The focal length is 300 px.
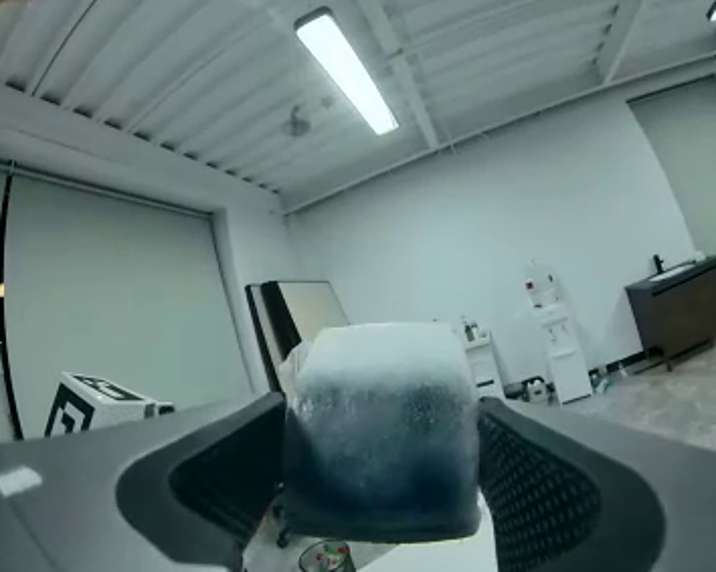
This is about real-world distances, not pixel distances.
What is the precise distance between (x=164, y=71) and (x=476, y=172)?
2.840 meters

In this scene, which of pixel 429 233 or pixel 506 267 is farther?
pixel 429 233

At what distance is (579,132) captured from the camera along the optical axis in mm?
2435

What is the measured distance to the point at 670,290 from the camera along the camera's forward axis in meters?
1.793

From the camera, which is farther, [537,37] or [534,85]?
[534,85]

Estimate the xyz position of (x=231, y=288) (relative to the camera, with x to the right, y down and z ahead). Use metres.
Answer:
(-1.185, 0.032, 2.804)

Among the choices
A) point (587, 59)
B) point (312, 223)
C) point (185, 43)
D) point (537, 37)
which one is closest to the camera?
point (185, 43)

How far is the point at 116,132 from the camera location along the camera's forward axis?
5.785 ft

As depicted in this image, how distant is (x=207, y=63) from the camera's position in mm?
1509

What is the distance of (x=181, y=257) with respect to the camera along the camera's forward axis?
2.489 meters

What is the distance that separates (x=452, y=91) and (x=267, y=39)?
5.517ft

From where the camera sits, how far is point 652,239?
2171 millimetres

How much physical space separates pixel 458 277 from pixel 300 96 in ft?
7.229

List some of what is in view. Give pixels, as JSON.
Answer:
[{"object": "small pale block", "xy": [375, 425]}]

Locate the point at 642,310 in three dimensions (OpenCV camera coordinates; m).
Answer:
(2.515, 0.290, 2.085)

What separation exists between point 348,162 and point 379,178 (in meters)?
0.393

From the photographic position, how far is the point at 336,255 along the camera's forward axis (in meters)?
3.551

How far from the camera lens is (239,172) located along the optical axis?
113.53 inches
